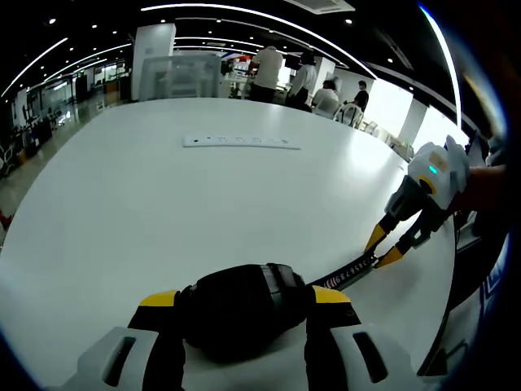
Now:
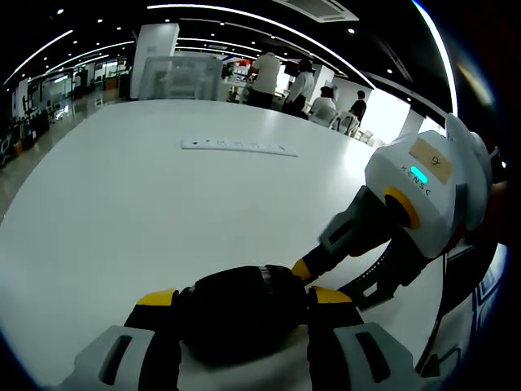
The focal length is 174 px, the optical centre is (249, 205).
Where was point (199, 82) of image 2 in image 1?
[199, 80]
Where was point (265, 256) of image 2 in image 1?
[269, 252]
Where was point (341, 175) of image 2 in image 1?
[346, 167]
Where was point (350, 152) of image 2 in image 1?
[355, 144]
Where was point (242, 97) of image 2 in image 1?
[244, 92]
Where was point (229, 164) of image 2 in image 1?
[231, 161]
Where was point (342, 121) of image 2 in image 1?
[345, 113]
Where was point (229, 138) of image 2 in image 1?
[231, 134]
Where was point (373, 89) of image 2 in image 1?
[375, 79]
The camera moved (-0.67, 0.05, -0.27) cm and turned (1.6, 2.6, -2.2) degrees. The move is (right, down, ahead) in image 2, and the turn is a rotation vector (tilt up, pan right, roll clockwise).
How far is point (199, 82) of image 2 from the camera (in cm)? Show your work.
Same point in image 1: (199, 80)
Lens distortion: too large to triangulate
Depth by eye ≈ 75.5 cm
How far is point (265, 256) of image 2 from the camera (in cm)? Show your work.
Same point in image 1: (269, 252)
Lens distortion: small
Corrected for the turn = (269, 252) rotated by (-1.6, -2.6, 2.2) degrees = (259, 258)
Parallax in x = 259 - 265 = -6 px, too small to triangulate
Depth by eye ≈ 19.0 cm
